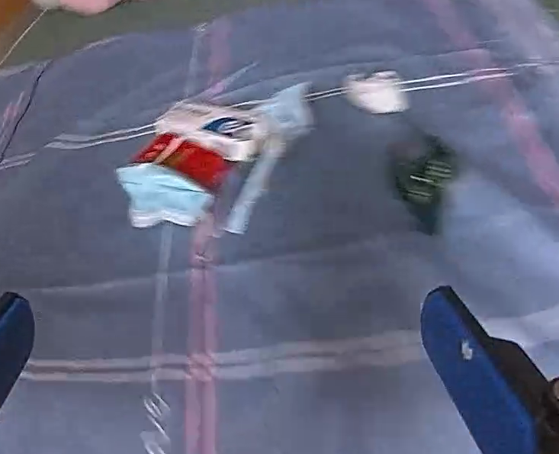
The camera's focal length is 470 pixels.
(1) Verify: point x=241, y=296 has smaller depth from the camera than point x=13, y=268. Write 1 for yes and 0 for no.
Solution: 1
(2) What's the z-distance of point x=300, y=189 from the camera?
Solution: 0.443 meters.
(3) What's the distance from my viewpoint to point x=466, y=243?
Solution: 0.369 meters.
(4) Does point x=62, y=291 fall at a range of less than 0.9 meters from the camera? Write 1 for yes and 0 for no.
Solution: 1
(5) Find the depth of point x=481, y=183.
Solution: 0.402 meters.
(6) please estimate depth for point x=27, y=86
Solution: 0.701 meters.
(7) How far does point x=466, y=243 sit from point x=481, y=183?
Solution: 0.068 meters.
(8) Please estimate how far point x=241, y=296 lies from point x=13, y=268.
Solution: 0.256 meters.
